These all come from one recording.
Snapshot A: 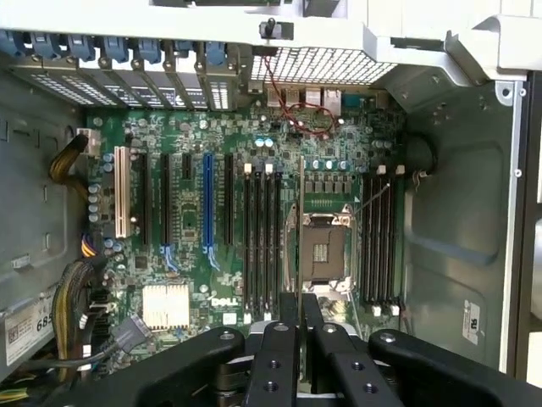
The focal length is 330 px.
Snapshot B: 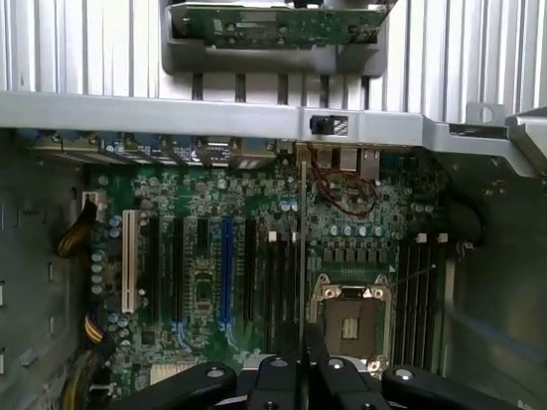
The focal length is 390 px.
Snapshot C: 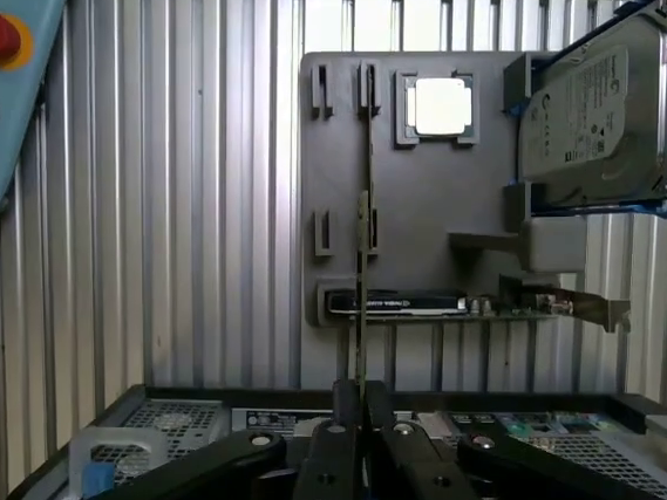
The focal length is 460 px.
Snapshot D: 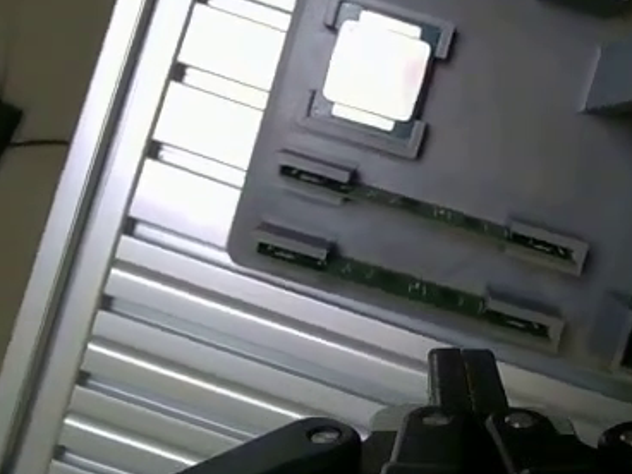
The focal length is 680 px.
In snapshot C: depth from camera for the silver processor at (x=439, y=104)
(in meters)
Roughly 0.354 m.
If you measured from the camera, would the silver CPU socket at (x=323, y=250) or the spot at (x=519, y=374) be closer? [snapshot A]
The spot at (x=519, y=374) is closer.
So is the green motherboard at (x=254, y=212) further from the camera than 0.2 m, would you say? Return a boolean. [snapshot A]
true
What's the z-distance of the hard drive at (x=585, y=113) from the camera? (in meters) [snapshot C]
Roughly 0.284 m from the viewpoint.
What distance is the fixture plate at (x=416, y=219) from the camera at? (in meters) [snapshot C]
Estimated at 0.370 m.
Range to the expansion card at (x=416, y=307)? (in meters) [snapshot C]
0.299 m or so.
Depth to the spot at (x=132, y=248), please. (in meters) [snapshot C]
I'd estimate 0.362 m.
